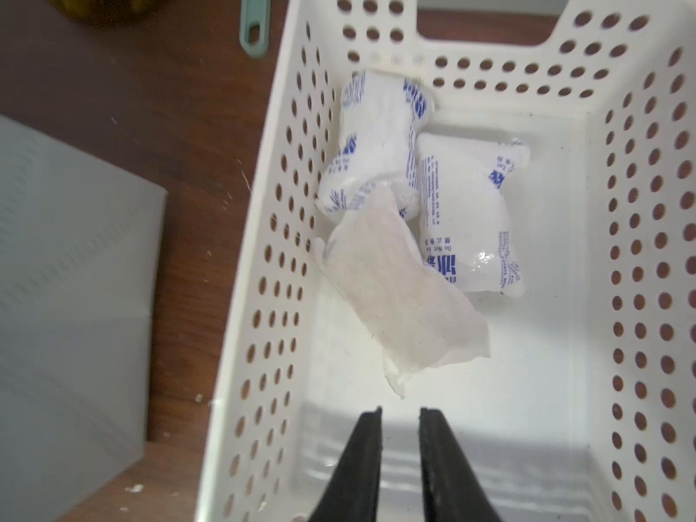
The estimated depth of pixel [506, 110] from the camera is 22.0 cm.
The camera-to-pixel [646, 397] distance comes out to 13.2 cm.
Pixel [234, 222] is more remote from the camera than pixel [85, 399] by 6.5 cm.
